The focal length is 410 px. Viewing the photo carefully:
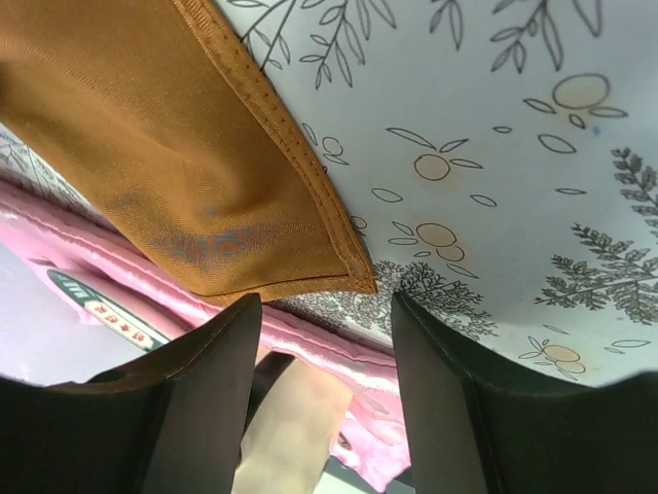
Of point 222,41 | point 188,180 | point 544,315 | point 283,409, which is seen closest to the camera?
point 222,41

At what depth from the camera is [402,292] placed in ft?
0.468

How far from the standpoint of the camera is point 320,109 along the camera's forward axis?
0.097 metres

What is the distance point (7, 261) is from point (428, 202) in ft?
1.961

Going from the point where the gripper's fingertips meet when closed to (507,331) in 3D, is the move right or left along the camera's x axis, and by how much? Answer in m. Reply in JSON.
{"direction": "right", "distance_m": 0.060}

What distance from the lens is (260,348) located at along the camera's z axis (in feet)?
0.694

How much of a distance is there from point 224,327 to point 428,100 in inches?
2.90

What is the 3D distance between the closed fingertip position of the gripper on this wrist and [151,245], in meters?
0.081

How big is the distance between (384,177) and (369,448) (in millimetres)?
310

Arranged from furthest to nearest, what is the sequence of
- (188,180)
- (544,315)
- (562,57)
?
(188,180) → (544,315) → (562,57)

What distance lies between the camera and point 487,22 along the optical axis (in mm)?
66

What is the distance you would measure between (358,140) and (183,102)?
0.163 ft

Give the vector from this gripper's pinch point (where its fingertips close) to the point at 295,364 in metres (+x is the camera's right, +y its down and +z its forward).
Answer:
(-0.017, 0.043, 0.073)

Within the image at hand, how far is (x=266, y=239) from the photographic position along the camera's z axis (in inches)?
5.63

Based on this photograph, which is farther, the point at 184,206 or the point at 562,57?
the point at 184,206

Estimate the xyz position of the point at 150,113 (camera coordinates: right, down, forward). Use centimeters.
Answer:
(-5.2, -4.0, 11.6)

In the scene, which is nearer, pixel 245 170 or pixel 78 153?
pixel 245 170

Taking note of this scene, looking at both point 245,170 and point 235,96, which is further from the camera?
point 245,170

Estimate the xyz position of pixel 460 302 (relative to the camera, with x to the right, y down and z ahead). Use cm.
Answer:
(4.3, 1.7, 13.2)

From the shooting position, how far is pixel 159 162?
145mm

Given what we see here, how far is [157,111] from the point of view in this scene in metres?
0.115

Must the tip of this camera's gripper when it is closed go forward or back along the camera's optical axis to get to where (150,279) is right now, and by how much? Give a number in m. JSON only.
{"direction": "forward", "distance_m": 0.063}

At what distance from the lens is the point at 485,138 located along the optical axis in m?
0.082

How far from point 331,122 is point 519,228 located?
52mm

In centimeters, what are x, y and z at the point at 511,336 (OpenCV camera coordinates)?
(6.1, 2.8, 13.4)

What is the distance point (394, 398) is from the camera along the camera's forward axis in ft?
0.605
